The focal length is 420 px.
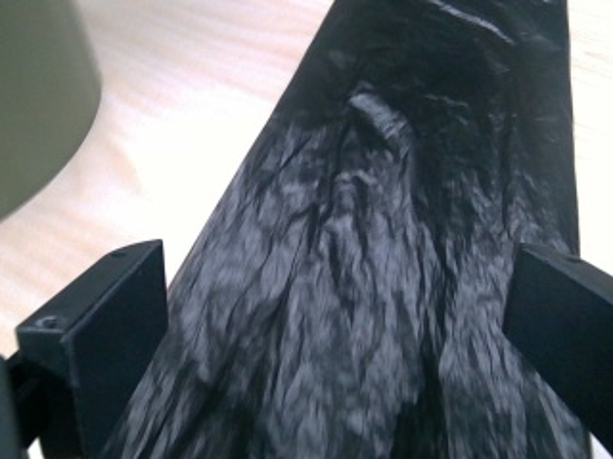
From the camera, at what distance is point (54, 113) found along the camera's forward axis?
14.6 centimetres

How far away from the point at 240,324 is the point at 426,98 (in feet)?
0.409

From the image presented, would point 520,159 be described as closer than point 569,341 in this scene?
No

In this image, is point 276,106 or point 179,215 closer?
point 179,215

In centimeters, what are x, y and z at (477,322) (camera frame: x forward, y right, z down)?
(12.8, 5.2, 2.8)

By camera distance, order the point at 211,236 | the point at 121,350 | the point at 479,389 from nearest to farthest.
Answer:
1. the point at 121,350
2. the point at 479,389
3. the point at 211,236

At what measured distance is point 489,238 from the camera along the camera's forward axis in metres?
0.144

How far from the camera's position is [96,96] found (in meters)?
0.175

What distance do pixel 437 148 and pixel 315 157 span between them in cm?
4.9

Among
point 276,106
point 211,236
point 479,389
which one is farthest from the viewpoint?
point 276,106

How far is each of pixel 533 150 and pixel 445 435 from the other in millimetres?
117

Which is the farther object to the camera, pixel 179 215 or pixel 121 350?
pixel 179 215

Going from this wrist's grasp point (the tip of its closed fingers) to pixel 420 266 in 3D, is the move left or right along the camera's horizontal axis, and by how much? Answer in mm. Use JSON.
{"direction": "right", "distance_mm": 32}

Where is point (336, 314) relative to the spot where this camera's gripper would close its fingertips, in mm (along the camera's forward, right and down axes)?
(16, 3, 20)

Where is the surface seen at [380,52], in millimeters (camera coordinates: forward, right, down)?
(196, 35, -83)

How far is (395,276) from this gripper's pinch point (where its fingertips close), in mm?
33

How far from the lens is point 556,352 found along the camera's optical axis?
0.256 ft

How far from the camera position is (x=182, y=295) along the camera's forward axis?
131 mm

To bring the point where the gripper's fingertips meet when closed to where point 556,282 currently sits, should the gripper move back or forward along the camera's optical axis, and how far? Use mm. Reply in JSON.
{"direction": "back", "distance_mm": 35}

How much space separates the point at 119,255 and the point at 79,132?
0.109m

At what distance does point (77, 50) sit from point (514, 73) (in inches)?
7.41

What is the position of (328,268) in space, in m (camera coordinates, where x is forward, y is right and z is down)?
(0.136, 0.007, 0.013)

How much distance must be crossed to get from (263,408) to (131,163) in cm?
10.6

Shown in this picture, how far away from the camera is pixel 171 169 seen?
16.0 cm

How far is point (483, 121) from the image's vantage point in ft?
0.576

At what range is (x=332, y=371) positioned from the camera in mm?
119

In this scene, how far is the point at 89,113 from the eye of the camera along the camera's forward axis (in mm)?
168
